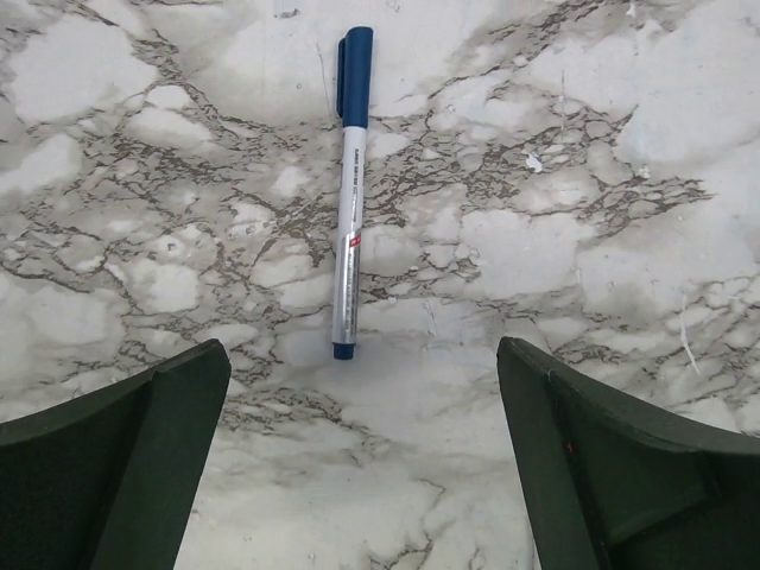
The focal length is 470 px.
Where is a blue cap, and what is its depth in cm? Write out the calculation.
Pixel: (354, 48)
Opposite edges: (351, 127), (356, 27)
Apparent span = √((356 - 351)² + (127 - 27)²) = 100 px
Actual span ≈ 4.1 cm
Depth = focal length · actual span / apparent span = 470 · 4.1 / 100 = 19.3 cm
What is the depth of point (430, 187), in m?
0.21
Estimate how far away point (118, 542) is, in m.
0.09
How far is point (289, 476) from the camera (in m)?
0.21
